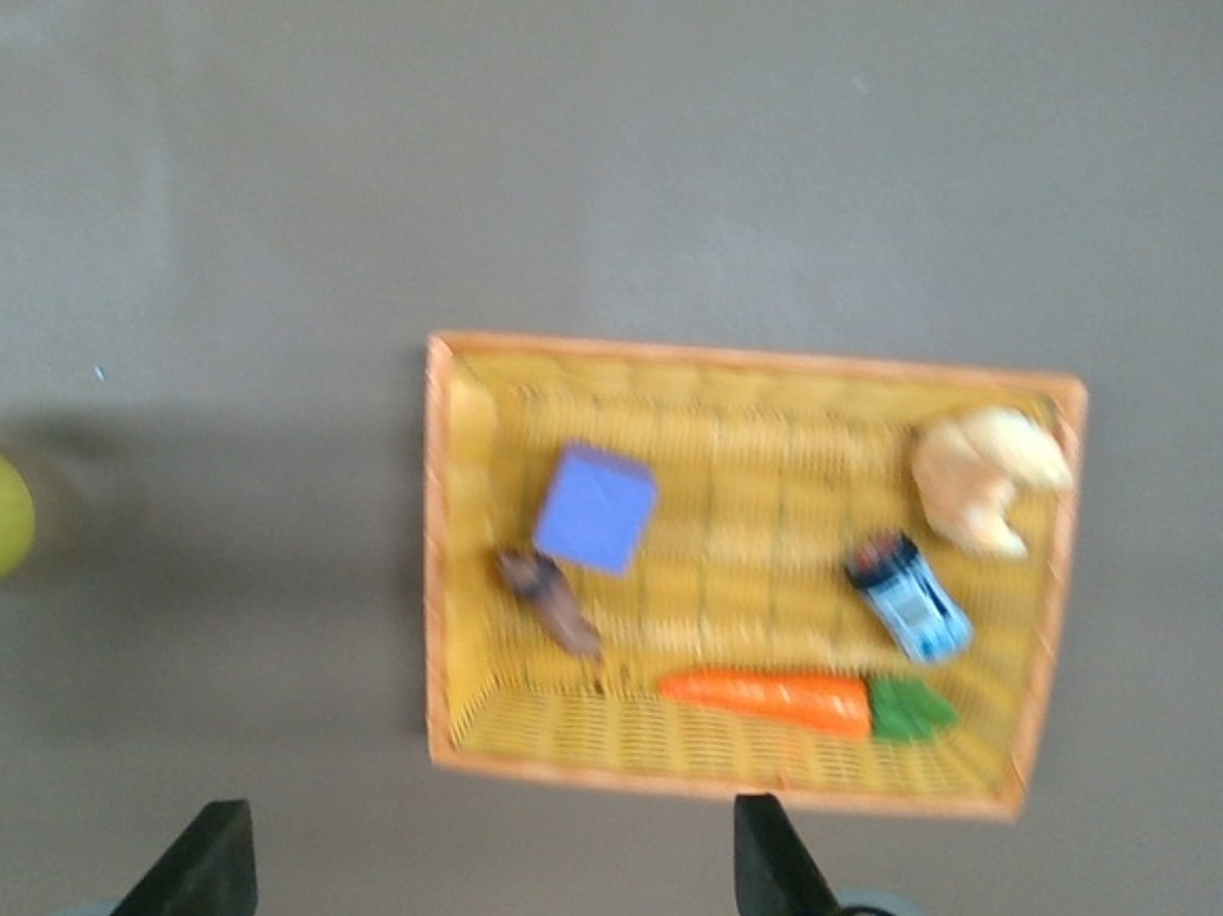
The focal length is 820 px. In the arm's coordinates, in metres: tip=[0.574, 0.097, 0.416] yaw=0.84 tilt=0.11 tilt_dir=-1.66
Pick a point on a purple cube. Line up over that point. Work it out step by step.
Purple cube: pixel (599, 502)
Going straight down, the gripper lands at: (576, 506)
Error right in the picture ≈ 0.014 m
Error up in the picture ≈ 0.002 m
Picture right, in the arm's axes = (cos(yaw), sin(yaw)) = (cos(0.84), sin(0.84)) = (0.667, 0.745)
Picture up, in the arm's axes = (-sin(yaw), cos(yaw)) = (-0.745, 0.667)
Move = error right × picture right + error up × picture up = 0.014 × (0.667, 0.745) + 0.002 × (-0.745, 0.667) = (0.008, 0.012) m
Target = tip + move = (0.574, 0.097) + (0.008, 0.012) = (0.582, 0.109) m
Length of the move = √(0.008² + 0.012²) = 0.014 m
Lined up already (within 0.02 m)? 0.014 < 0.02, so yes
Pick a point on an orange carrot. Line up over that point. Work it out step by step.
Orange carrot: pixel (830, 703)
Going straight down, the gripper lands at: (576, 506)
Error right in the picture ≈ 0.169 m
Error up in the picture ≈ -0.142 m
Picture right, in the arm's axes = (cos(yaw), sin(yaw)) = (cos(0.84), sin(0.84)) = (0.667, 0.745)
Picture up, in the arm's axes = (-sin(yaw), cos(yaw)) = (-0.745, 0.667)
Move = error right × picture right + error up × picture up = 0.169 × (0.667, 0.745) + (-0.142) × (-0.745, 0.667) = (0.219, 0.031) m
Target = tip + move = (0.574, 0.097) + (0.219, 0.031) = (0.793, 0.128) m
Length of the move = √(0.219² + 0.031²) = 0.221 m
Lined up already (within 0.02 m)? 0.221 ≥ 0.02, so no
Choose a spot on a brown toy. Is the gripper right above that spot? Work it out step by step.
Brown toy: pixel (972, 460)
Going straight down, the gripper lands at: (576, 506)
Error right in the picture ≈ 0.237 m
Error up in the picture ≈ 0.027 m
Picture right, in the arm's axes = (cos(yaw), sin(yaw)) = (cos(0.84), sin(0.84)) = (0.667, 0.745)
Picture up, in the arm's axes = (-sin(yaw), cos(yaw)) = (-0.745, 0.667)
Move = error right × picture right + error up × picture up = 0.237 × (0.667, 0.745) + 0.027 × (-0.745, 0.667) = (0.138, 0.195) m
Target = tip + move = (0.574, 0.097) + (0.138, 0.195) = (0.712, 0.292) m
Length of the move = √(0.138² + 0.195²) = 0.239 m
Lined up (within 0.02 m)? 0.239 ≥ 0.02, so no
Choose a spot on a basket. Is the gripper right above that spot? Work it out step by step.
Basket: pixel (773, 453)
Going straight down, the gripper lands at: (576, 506)
Error right in the picture ≈ 0.129 m
Error up in the picture ≈ 0.026 m
Picture right, in the arm's axes = (cos(yaw), sin(yaw)) = (cos(0.84), sin(0.84)) = (0.667, 0.745)
Picture up, in the arm's axes = (-sin(yaw), cos(yaw)) = (-0.745, 0.667)
Move = error right × picture right + error up × picture up = 0.129 × (0.667, 0.745) + 0.026 × (-0.745, 0.667) = (0.067, 0.113) m
Target = tip + move = (0.574, 0.097) + (0.067, 0.113) = (0.641, 0.210) m
Length of the move = √(0.067² + 0.113²) = 0.131 m
Lined up (within 0.02 m)? 0.131 ≥ 0.02, so no
